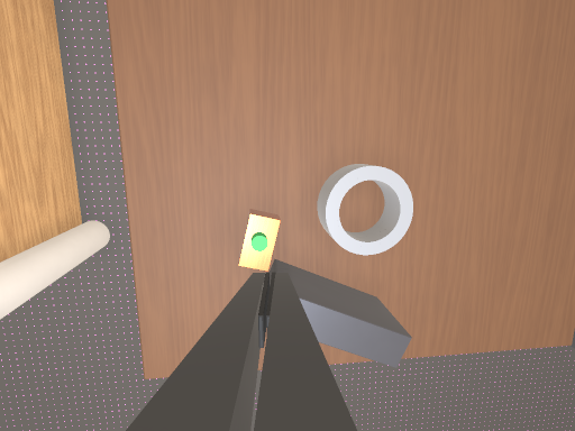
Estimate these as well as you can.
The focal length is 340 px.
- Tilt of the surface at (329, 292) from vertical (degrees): 0
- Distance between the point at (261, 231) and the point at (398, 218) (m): 0.17
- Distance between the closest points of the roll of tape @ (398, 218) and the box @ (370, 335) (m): 0.05
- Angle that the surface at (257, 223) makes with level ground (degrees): 0
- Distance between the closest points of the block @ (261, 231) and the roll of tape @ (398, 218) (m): 0.05
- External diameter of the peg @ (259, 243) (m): 0.02
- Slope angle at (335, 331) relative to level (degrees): 0
